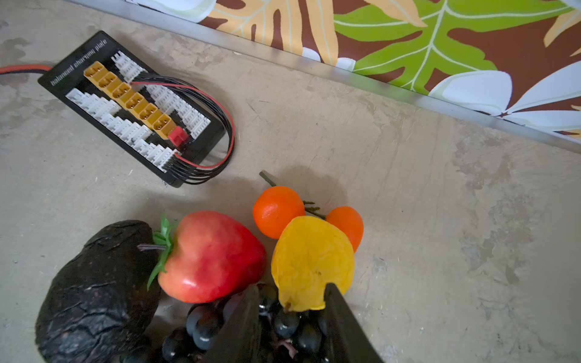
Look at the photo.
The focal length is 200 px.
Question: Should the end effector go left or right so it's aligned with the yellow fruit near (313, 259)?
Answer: Right

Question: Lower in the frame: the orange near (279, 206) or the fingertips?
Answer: The fingertips

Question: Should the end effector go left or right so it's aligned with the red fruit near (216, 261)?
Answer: Left

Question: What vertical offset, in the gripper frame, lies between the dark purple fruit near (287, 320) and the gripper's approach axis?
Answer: Down by 4.6 centimeters

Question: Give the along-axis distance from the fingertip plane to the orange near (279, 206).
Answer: About 7.2 centimeters

